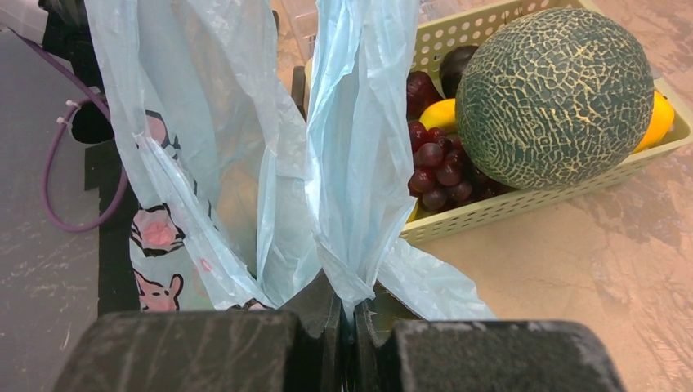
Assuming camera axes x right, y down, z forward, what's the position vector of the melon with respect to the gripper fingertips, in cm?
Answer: (11.3, -8.0, 4.6)
